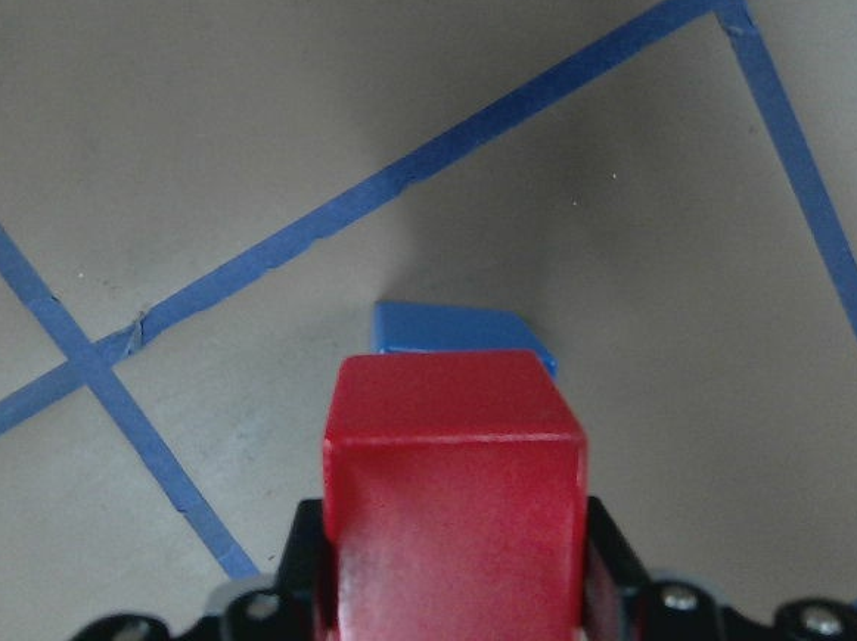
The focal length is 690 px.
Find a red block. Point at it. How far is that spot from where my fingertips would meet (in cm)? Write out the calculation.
Where the fingertips would meet: at (447, 534), depth ≈ 16.0 cm
Red block: at (458, 450), depth ≈ 12.8 cm
Ahead = object depth - fingertip depth = 12.8 - 16.0 = -3.2 cm
Right of the fingertips ≈ 0.0 cm
Down from the fingertips ≈ -2.7 cm
Distance = sqrt(ahead^2 + right^2 + down^2) = sqrt((-3.2)^2 + 0.0^2 + (-2.7)^2) = 4.2 cm
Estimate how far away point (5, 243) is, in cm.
21.9
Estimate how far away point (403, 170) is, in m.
0.220
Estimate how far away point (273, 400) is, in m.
0.236
